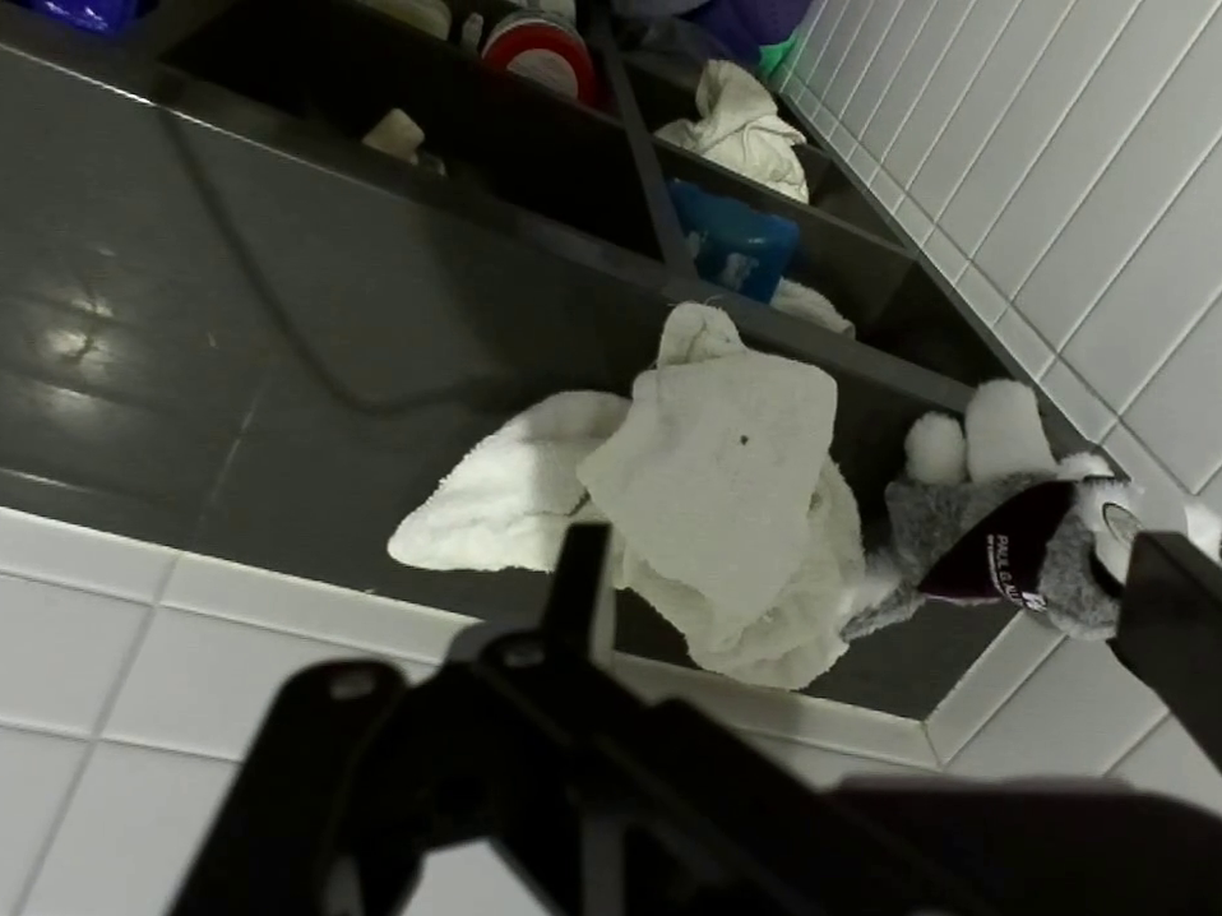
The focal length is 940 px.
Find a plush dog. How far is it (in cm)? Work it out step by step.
Pixel: (1018, 524)
Edges: (889, 510), (1209, 510)
Apparent span = 1209 − 889 = 320 px
Real span ≈ 14.2 cm
Depth = focal length × real span ÷ apparent span = 940 × 14.2 ÷ 320 = 41.7 cm
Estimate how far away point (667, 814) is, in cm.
8.2
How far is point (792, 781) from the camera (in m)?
0.086
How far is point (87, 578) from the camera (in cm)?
41.0
